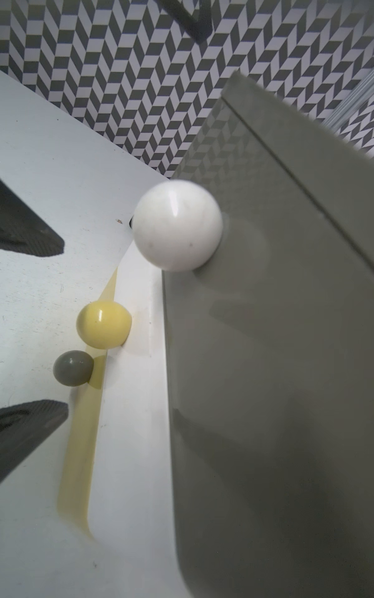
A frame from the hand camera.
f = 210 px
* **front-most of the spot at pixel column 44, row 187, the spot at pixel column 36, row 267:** the spot at pixel column 36, row 267
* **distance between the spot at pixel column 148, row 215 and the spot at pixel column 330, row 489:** 72 millimeters
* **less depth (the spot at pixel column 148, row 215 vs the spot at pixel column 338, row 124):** the spot at pixel column 148, row 215
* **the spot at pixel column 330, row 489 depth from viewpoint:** 35 millimeters
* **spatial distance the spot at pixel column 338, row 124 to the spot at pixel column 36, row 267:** 751 millimeters
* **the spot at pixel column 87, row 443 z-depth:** 123 millimeters
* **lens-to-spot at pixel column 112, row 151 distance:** 481 millimeters
